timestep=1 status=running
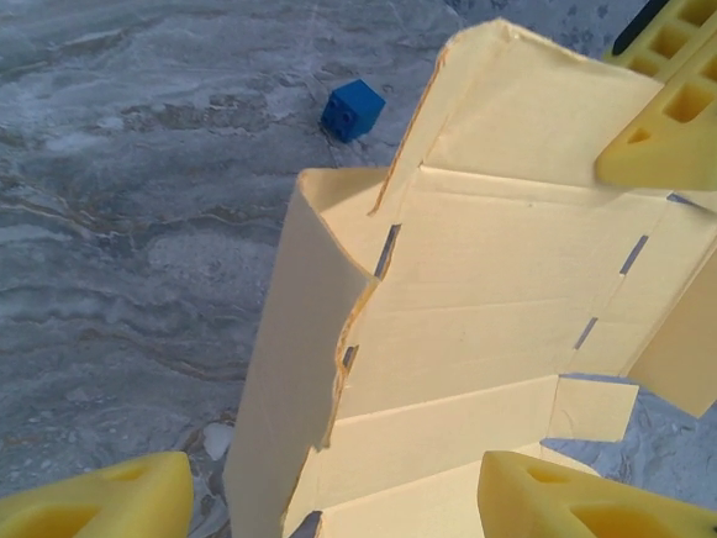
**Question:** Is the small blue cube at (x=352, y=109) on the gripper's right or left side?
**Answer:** right

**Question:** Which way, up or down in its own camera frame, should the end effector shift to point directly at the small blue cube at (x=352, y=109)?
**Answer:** up

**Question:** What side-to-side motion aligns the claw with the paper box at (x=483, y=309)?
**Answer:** 5.7 centimeters right

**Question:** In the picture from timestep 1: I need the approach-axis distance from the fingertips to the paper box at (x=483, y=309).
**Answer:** 9.7 centimeters

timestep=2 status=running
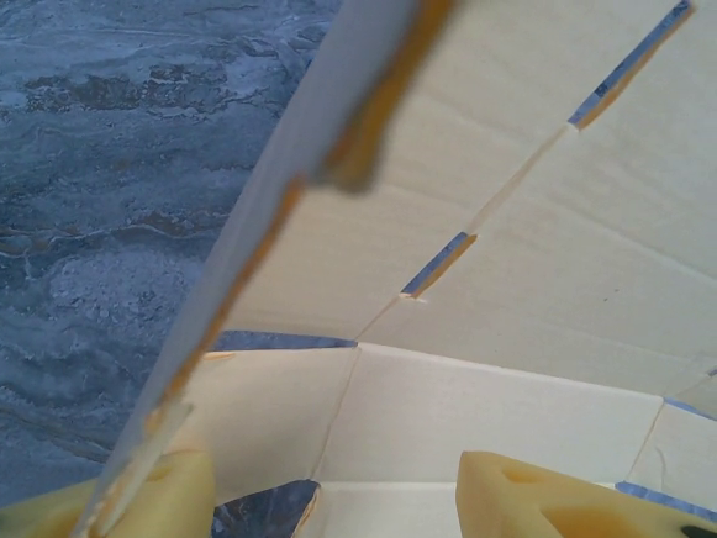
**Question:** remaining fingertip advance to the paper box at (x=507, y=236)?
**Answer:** 1.9 centimeters

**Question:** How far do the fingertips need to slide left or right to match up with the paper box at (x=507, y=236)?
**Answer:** 3.3 centimeters right

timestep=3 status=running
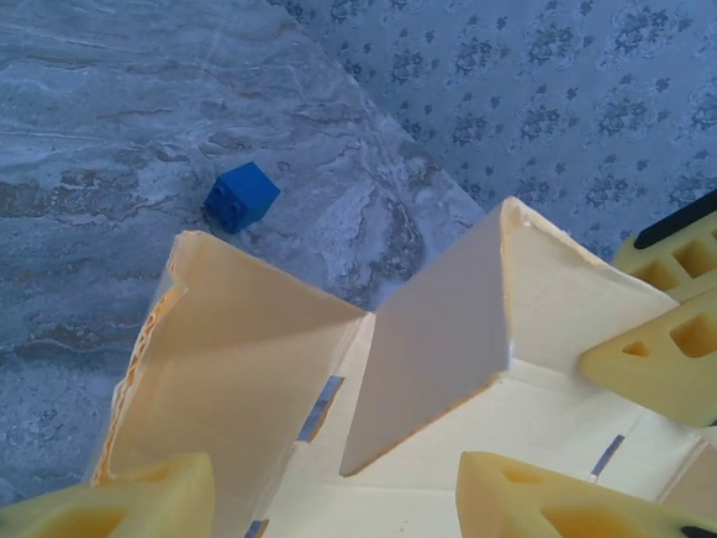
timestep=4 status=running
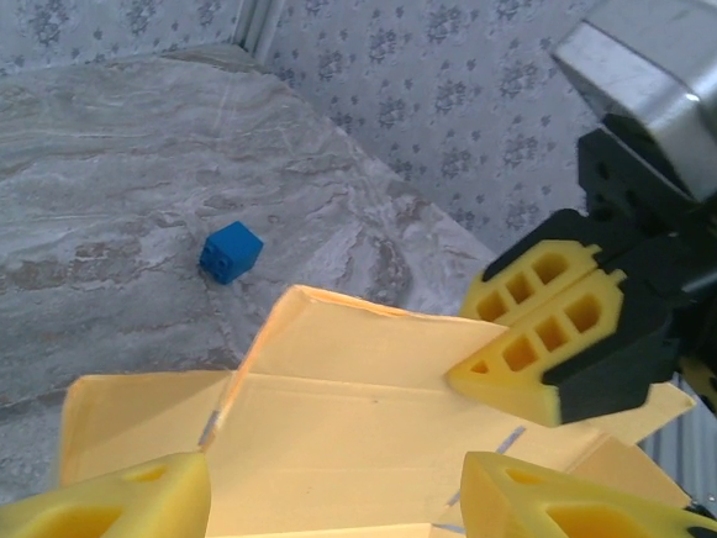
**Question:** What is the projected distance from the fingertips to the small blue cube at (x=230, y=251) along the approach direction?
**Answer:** 30.0 centimeters

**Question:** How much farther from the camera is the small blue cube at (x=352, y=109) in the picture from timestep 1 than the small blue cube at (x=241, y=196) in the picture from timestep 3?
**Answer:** 5.2 centimeters

